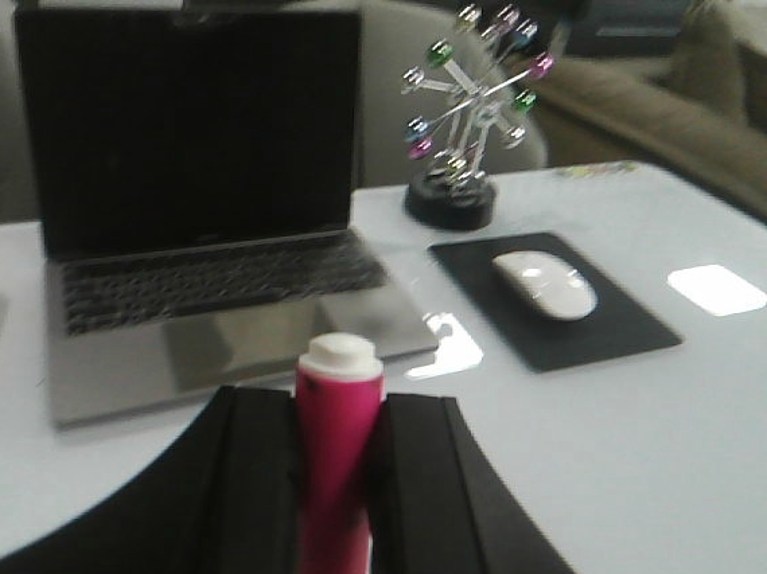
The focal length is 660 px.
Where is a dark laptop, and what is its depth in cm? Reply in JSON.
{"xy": [191, 133], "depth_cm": 60.3}
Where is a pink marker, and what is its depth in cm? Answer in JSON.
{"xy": [341, 373], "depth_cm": 10.6}
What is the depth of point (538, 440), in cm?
48.2
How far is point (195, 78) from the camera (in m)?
0.584
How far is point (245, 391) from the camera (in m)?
0.116
